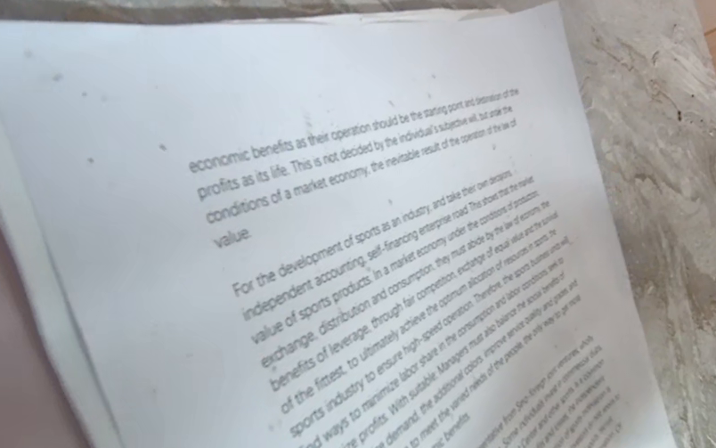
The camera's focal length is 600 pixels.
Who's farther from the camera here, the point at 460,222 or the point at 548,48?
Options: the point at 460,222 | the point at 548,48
the point at 548,48
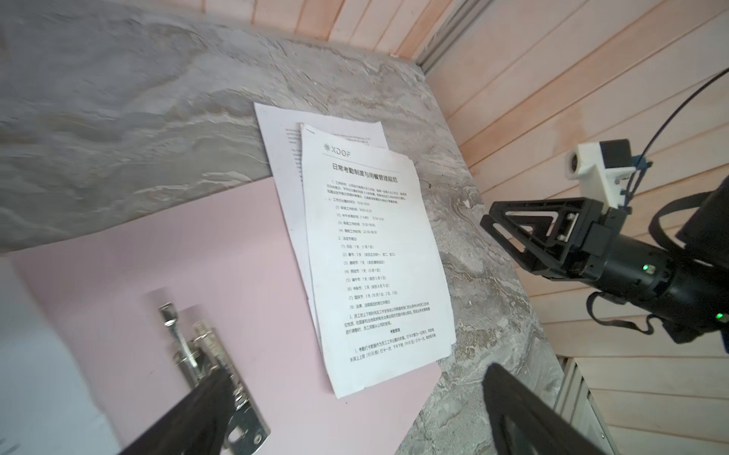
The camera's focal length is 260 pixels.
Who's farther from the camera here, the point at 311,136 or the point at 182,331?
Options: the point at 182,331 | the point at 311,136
the point at 311,136
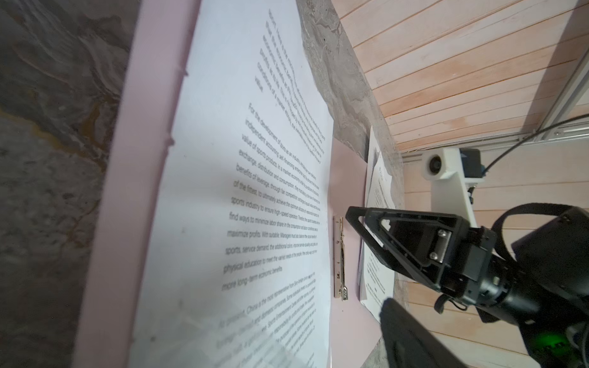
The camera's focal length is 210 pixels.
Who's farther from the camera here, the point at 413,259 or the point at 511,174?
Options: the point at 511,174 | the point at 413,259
the point at 511,174
